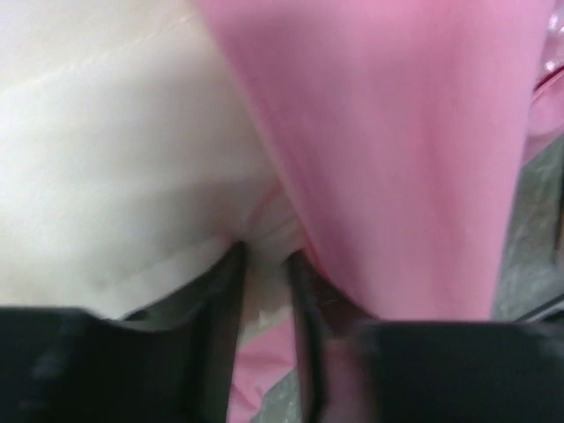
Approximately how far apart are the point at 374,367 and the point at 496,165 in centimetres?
19.8

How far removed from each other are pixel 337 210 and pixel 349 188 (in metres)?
0.011

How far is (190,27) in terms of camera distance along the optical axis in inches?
4.25

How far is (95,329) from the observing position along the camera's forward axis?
0.128 ft

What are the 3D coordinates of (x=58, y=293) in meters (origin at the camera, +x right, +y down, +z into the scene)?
(-0.081, 0.029, 0.124)

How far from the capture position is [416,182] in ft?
0.551

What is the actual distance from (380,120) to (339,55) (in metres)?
0.033

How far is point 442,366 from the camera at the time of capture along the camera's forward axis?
0.101 ft

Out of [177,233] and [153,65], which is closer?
[153,65]

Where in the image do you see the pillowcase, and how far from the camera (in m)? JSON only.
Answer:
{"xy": [397, 150], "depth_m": 0.156}

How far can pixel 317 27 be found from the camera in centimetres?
12.2

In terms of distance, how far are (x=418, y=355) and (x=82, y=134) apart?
113mm

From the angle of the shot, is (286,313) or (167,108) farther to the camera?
(286,313)

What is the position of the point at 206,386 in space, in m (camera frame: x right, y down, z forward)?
(-0.017, 0.041, 0.081)

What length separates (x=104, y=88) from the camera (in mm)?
105

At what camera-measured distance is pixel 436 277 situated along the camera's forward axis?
0.196 m

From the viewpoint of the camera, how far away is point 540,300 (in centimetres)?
40.2

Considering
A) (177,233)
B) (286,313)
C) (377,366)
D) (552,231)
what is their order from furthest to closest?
(552,231) > (286,313) > (177,233) > (377,366)
